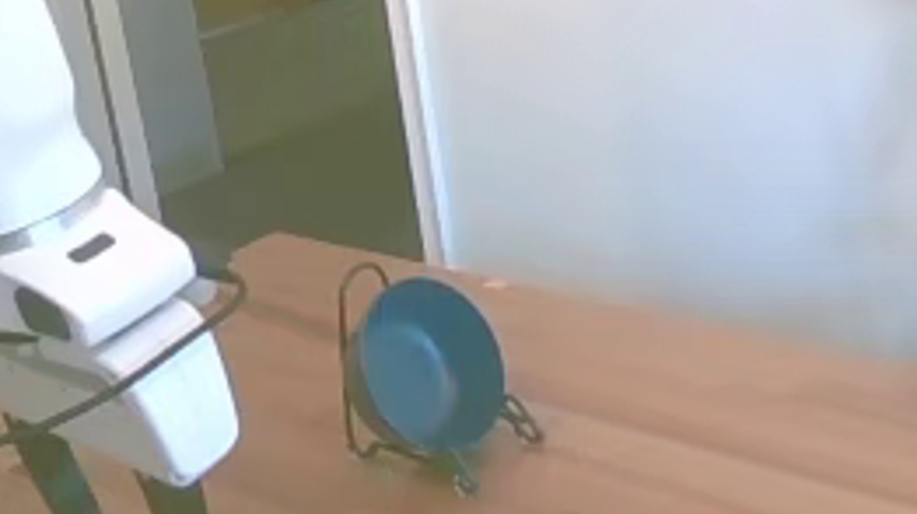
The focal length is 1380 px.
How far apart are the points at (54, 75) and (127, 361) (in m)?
0.129
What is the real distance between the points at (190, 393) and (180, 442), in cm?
2.1
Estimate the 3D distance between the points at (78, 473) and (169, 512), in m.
0.100
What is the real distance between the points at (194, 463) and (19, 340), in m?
0.102
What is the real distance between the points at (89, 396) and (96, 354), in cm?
5.0
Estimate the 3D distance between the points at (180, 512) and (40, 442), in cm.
9.9
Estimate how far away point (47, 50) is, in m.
0.603
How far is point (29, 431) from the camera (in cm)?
70.7
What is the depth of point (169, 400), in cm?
59.7
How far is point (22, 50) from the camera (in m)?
0.590
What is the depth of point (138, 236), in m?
0.620
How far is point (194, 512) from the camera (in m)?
0.667
